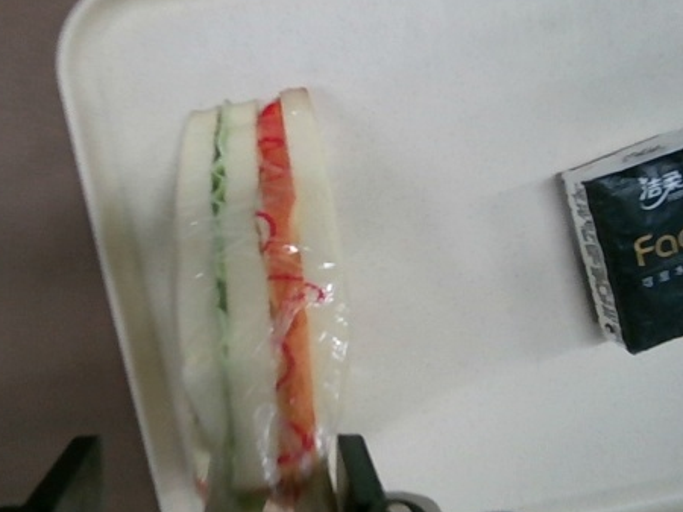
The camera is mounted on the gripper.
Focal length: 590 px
<question>What's the range from the camera to the sandwich seen at (258, 307) in centimeters?</question>
<answer>15.2</answer>
<question>What's the range from the camera to the tray seen at (463, 46) in centimeters?</question>
<answer>22.9</answer>
<question>What's the range from the camera to the spot at (407, 151) in centimeters?</question>
<answer>23.4</answer>
<question>What's the range from the camera to the spot at (560, 160) in centimeters?</question>
<answer>24.3</answer>
<question>What's the range from the camera to the spot at (248, 211) in centimeters?</question>
<answer>16.0</answer>
<question>What's the range from the camera to the spot at (366, 451) in centimeters?</question>
<answer>14.6</answer>
<question>Give me the depth of the spot at (656, 278). Report lengths in centimeters.</question>
<answer>23.1</answer>
<question>If I'm looking through this camera, how far away is the spot at (114, 172) in centimeters?</question>
<answer>21.9</answer>
